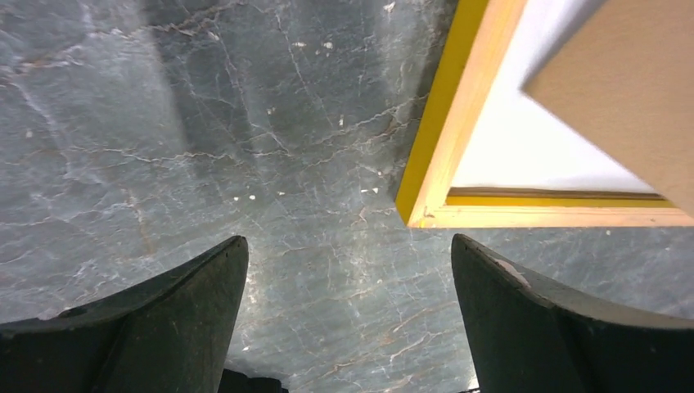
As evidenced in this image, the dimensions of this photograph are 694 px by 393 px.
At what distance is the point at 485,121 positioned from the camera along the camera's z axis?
16.7 centimetres

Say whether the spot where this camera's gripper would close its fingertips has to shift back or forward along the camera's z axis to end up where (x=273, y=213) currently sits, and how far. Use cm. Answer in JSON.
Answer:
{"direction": "forward", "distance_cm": 2.7}

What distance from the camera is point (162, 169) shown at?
0.490 ft

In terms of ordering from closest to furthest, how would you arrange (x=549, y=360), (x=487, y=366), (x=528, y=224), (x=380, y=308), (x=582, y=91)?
1. (x=549, y=360)
2. (x=487, y=366)
3. (x=582, y=91)
4. (x=528, y=224)
5. (x=380, y=308)

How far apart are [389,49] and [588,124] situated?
9.4 centimetres

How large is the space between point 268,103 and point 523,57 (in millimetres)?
110

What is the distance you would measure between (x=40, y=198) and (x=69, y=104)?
0.157 feet

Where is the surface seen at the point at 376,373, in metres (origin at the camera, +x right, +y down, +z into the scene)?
(0.020, 0.154, 0.309)

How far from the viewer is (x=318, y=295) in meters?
0.22

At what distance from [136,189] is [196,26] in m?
0.08

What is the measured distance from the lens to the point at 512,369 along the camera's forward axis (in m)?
0.09

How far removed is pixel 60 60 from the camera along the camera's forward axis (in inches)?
4.63

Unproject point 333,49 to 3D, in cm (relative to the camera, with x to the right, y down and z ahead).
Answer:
(-0.7, -5.6, 13.4)

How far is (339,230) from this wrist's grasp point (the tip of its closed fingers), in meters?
0.04

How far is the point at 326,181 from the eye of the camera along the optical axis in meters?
0.17

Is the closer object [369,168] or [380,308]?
[369,168]

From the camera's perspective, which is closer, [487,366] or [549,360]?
[549,360]

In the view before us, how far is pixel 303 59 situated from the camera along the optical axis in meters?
0.13

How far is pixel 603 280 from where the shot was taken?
29.2 centimetres

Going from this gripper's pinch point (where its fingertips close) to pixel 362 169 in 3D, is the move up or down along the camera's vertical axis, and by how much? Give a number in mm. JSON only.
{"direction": "up", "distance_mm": 32}

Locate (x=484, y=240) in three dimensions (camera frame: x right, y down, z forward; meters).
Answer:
(0.084, 0.027, 0.225)

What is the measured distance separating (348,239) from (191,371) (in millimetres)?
113

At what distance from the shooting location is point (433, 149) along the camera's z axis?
0.15 metres

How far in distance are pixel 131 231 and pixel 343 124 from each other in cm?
11.1

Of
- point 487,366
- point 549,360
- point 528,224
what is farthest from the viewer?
point 528,224

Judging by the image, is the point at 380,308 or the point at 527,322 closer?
the point at 527,322

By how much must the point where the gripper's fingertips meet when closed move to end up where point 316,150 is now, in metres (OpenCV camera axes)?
(-0.015, -0.040, 0.010)
